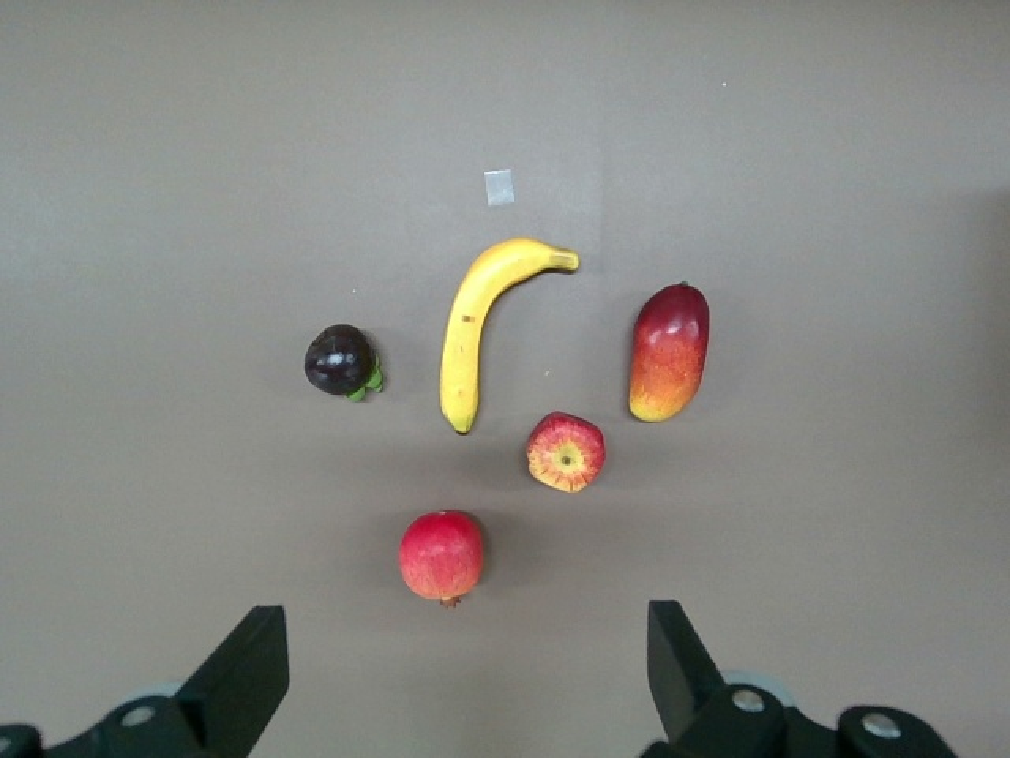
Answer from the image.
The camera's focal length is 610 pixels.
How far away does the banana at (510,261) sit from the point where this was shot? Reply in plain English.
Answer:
Its depth is about 526mm.
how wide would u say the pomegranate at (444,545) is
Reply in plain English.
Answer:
Around 72mm, I'd say.
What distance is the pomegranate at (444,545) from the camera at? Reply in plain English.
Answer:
Estimated at 530mm.
